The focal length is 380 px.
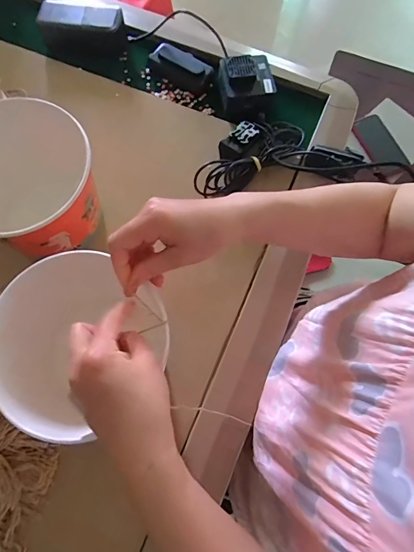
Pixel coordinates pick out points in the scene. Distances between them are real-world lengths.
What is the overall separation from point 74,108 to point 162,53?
0.16 metres

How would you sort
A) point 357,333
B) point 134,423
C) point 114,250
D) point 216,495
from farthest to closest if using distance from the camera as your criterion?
point 216,495 > point 357,333 > point 114,250 > point 134,423

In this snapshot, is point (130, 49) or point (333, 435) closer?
point (333, 435)

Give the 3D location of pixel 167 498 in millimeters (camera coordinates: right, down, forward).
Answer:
(-29, 157, 275)

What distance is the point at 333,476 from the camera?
12.21 inches

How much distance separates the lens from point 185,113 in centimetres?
56.4

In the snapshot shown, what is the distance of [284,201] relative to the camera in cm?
35.5

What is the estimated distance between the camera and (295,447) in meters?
0.36

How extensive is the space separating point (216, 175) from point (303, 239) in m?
0.17

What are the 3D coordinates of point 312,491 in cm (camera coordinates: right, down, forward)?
(8.7, 17.8, 32.9)

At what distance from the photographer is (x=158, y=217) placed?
0.985ft

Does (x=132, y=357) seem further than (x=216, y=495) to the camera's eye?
No

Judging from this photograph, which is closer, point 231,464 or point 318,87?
point 231,464

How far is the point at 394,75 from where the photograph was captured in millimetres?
987

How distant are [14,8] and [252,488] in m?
0.86

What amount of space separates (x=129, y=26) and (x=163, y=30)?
0.196 feet

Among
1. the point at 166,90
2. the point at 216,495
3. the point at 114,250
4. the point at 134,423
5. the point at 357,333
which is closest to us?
the point at 134,423

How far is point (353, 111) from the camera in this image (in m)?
0.58

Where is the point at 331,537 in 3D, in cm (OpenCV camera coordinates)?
(9.1, 19.1, 29.2)

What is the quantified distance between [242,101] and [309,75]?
14.7cm

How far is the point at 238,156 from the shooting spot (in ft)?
1.65

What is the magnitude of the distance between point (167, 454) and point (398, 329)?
0.696 feet

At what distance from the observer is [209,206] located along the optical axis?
1.069 ft
